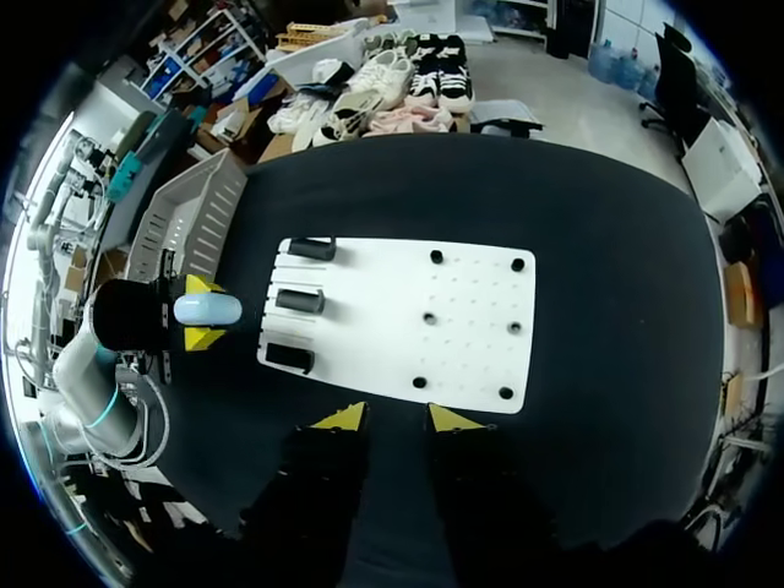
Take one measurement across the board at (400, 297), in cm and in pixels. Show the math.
Physical span: about 16.0 cm
Edges: (389, 395), (407, 238)
Apparent span = sqrt((407 - 389)^2 + (395 - 238)^2) = 158 px
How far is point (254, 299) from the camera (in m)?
0.31
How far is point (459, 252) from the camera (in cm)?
24.8
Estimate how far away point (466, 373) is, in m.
0.23
